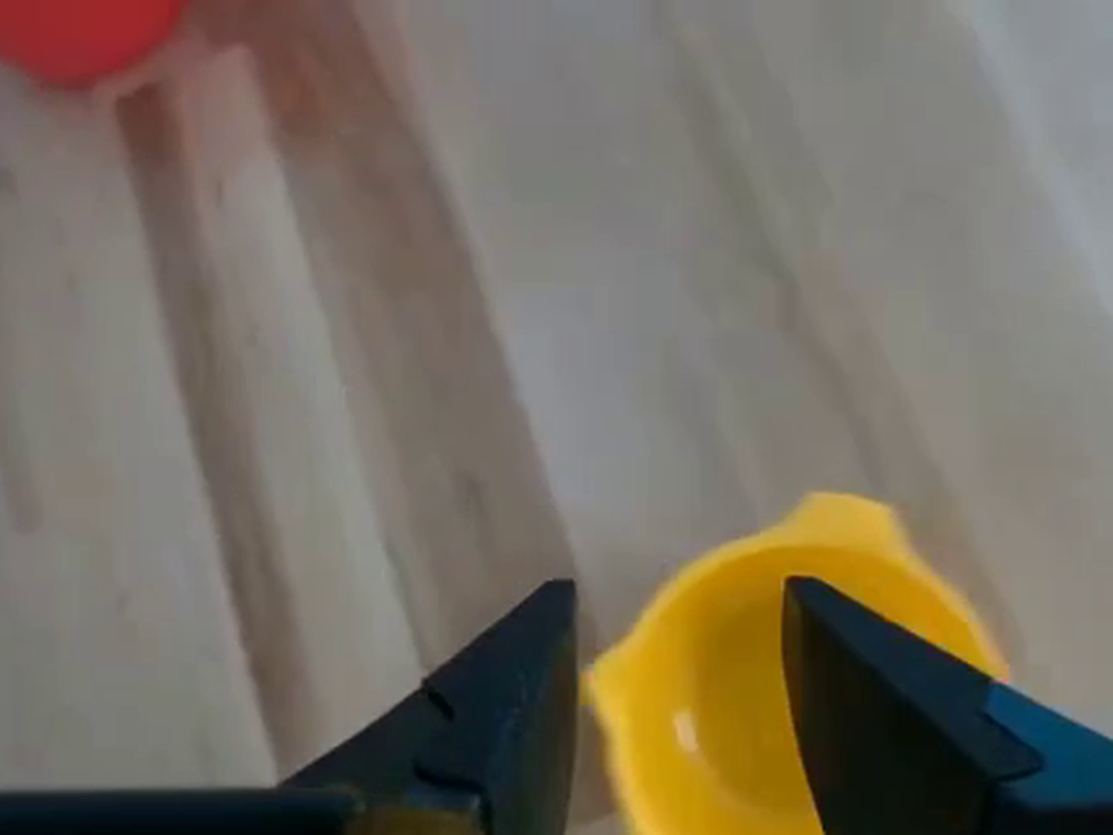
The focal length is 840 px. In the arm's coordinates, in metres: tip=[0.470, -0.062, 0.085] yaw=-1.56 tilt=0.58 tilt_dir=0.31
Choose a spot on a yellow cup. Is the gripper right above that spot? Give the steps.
Yellow cup: at (688, 696)
Where the gripper would land: (725, 620)
Gap right in the image: about -0.009 m
Gap up in the image: about -0.017 m
Image right, in the arm's axes = (cos(yaw), sin(yaw)) = (cos(-1.56), sin(-1.56)) = (0.011, -1.000)
Image up, in the arm's axes = (-sin(yaw), cos(yaw)) = (1.000, 0.011)
Move = gap right * image right + gap up * image up = -0.009 * (0.011, -1.000) + (-0.017) * (1.000, 0.011) = (-0.017, 0.009) m
Goal = tip + move = (0.470, -0.062) + (-0.017, 0.009) = (0.453, -0.053) m
Distance to move = sqrt((-0.017)^2 + 0.009^2) = 0.019 m
Lined up (within 0.02 m)? 0.019 < 0.02, so yes
